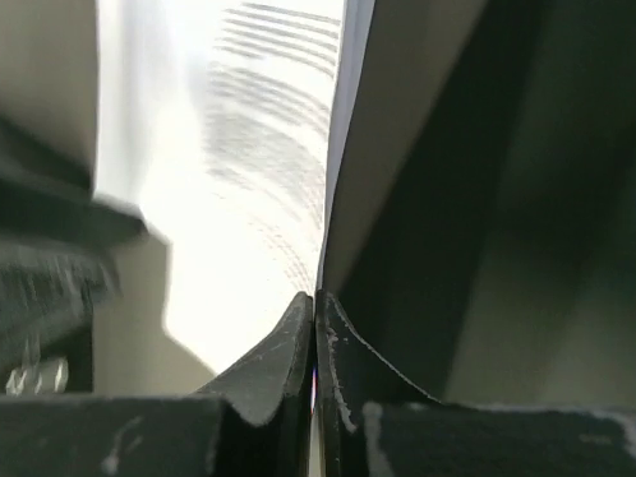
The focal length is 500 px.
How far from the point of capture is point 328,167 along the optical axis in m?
0.213

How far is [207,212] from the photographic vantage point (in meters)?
0.274

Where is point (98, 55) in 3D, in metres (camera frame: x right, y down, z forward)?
(-0.141, -0.118, 0.321)

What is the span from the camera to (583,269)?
0.153m

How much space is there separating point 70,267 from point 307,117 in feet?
0.372

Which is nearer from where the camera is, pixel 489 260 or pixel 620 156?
pixel 620 156

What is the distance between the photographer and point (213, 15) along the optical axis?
241 mm

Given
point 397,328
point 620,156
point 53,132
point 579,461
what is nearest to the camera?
point 579,461

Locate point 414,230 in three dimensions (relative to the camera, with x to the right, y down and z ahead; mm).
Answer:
(37, -3, 190)

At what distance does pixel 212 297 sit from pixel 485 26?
200mm

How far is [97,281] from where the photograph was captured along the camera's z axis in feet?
0.498

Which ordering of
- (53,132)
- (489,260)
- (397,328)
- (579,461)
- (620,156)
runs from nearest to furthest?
(579,461) < (620,156) < (489,260) < (397,328) < (53,132)

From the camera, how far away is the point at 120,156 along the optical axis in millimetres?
327

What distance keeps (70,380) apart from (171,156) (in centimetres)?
24.1

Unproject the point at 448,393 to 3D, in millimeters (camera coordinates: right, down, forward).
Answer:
(51, 60, 193)

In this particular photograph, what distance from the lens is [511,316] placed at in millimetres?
171

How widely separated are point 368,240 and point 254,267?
0.246ft

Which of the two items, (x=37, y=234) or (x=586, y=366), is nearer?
(x=586, y=366)

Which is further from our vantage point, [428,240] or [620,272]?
[428,240]

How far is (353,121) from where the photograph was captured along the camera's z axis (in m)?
0.200

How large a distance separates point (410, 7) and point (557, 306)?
0.114m

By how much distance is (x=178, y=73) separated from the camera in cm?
27.0

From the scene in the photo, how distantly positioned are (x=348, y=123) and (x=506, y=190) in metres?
0.070
